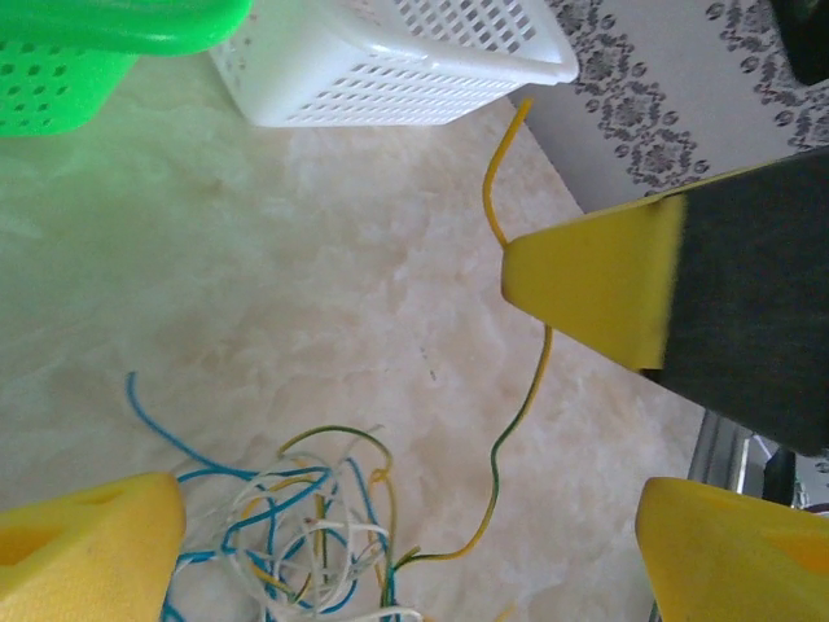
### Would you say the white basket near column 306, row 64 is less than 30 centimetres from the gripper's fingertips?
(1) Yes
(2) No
(1) Yes

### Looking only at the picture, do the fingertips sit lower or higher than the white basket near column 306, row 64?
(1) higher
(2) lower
(2) lower

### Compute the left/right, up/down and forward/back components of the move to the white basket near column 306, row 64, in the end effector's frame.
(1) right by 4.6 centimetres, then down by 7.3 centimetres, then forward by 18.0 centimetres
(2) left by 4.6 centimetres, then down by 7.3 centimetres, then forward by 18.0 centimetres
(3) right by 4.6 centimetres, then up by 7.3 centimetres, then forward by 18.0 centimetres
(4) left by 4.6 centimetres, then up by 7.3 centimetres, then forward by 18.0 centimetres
(4) left by 4.6 centimetres, then up by 7.3 centimetres, then forward by 18.0 centimetres

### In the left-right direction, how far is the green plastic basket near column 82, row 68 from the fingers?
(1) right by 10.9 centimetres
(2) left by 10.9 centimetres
(2) left by 10.9 centimetres

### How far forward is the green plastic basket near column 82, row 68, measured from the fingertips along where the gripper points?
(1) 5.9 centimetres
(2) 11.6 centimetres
(2) 11.6 centimetres

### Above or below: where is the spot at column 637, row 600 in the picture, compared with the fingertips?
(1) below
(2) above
(1) below

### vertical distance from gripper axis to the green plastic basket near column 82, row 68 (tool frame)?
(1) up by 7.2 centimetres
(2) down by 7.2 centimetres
(1) up by 7.2 centimetres

